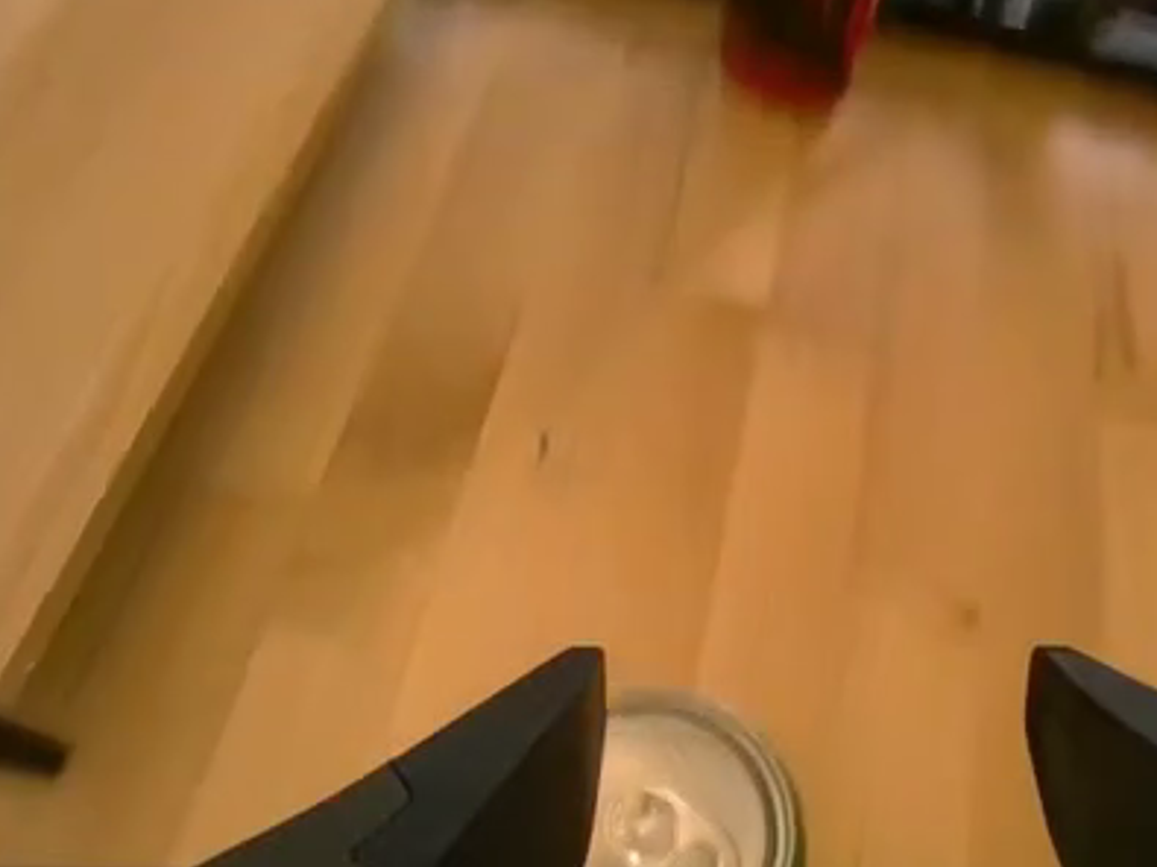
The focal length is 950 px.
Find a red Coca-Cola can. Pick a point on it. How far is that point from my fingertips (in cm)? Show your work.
Where the fingertips would meet: at (811, 685), depth: about 11.0 cm
Red Coca-Cola can: at (795, 65), depth: about 43.1 cm
Forward = object depth - fingertip depth = 43.1 - 11.0 = 32.1 cm
Right of the fingertips: about 2.3 cm
Down from the fingertips: about -22.6 cm
Total distance = sqrt(forward^2 + right^2 + down^2) = sqrt(32.1^2 + 2.3^2 + (-22.6)^2) = 39.3 cm
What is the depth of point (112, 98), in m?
0.335
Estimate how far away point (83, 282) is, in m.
0.299
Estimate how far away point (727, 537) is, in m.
0.336
